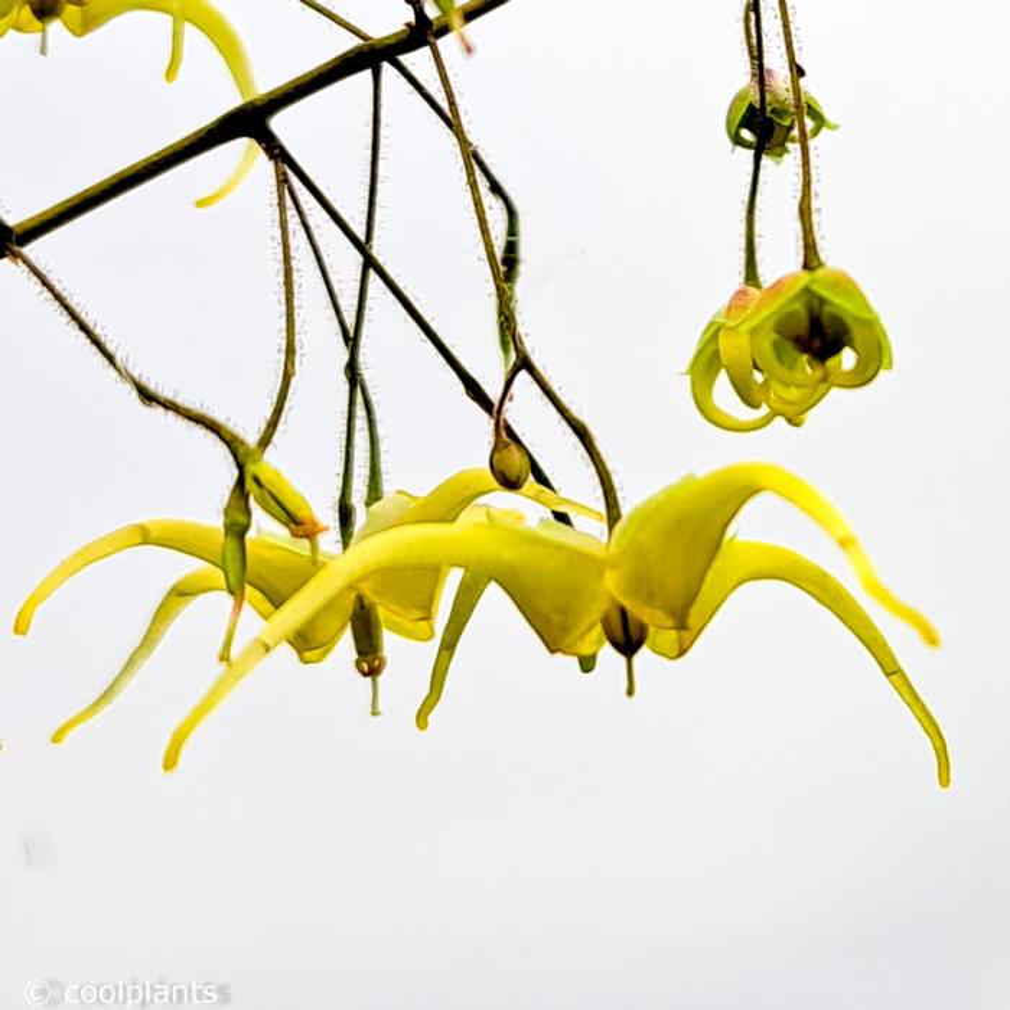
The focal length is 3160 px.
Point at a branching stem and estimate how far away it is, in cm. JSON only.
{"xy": [364, 306], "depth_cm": 26.6}
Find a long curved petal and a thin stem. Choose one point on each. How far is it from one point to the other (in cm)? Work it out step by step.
Long curved petal: pixel (479, 550), depth ≈ 23.4 cm
Thin stem: pixel (507, 299), depth ≈ 23.1 cm
Difference in the image plane ≈ 1.9 cm
Depth difference = 23.4 - 23.1 = 0.3 cm
Total distance = √(difference in the image plane² + depth difference²) = √(1.9² + 0.3²) = 1.9 cm
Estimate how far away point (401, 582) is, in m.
0.254
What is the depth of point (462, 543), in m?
0.233
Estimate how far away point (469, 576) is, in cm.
24.2
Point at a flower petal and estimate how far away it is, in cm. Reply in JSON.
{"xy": [208, 549], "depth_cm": 25.5}
